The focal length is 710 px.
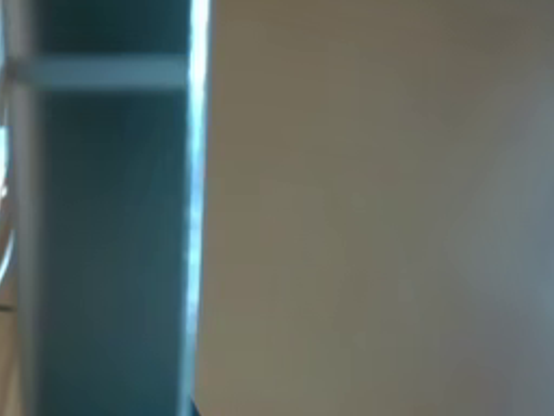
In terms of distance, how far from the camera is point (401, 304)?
955 millimetres

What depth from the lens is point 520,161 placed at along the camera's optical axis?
961 millimetres

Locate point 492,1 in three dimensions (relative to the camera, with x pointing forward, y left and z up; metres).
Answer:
(0.933, -0.259, 0.258)

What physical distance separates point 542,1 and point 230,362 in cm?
59.8

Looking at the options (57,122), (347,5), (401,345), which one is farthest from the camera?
(401,345)

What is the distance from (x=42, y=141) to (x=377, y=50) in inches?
35.43

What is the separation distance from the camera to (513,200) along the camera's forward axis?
0.96m

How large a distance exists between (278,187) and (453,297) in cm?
26.4

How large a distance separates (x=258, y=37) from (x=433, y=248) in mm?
346

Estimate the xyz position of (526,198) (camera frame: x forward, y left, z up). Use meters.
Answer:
(0.968, -0.304, 0.014)

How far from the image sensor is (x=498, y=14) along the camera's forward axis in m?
0.94

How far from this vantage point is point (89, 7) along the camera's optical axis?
4.4 cm

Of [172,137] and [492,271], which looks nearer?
[172,137]

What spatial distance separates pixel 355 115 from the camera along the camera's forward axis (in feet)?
3.01

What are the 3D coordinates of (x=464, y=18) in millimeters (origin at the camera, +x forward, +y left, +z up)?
(929, -225, 237)

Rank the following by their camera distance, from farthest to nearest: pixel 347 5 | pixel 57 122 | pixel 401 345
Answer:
pixel 401 345
pixel 347 5
pixel 57 122

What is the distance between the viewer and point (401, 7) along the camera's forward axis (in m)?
0.91

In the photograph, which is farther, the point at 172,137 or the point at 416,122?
the point at 416,122

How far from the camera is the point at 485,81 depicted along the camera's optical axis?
94.2 cm

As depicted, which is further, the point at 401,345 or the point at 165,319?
the point at 401,345

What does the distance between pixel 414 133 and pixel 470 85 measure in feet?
0.30

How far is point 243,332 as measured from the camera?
36.48 inches

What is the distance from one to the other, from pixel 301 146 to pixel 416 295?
9.47 inches
